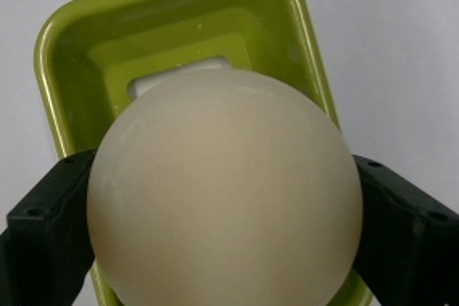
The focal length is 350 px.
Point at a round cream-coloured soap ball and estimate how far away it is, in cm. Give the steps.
Position in the image: (226, 197)
Opposite edges: (87, 204), (361, 204)
Apparent size = 361 − 87 = 274 px
True size ≈ 6.2 cm
Depth = focal length × true size / apparent size = 350 × 6.2 / 274 = 7.9 cm
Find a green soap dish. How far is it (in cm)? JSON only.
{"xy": [221, 12], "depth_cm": 13.2}
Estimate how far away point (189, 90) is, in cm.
7.5
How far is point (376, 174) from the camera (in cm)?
8.1
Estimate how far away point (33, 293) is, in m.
0.068
